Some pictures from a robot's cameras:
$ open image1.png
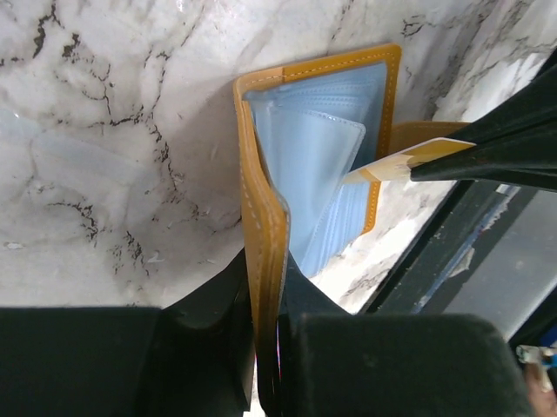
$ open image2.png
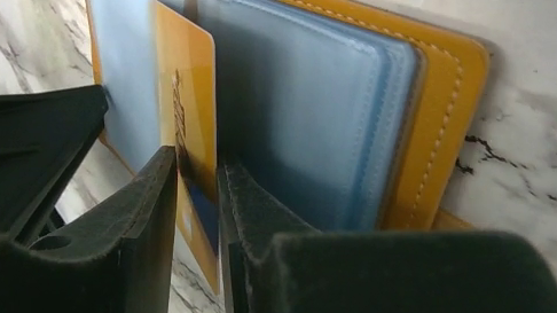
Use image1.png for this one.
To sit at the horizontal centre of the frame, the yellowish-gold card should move left.
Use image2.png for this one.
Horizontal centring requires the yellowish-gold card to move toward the right.
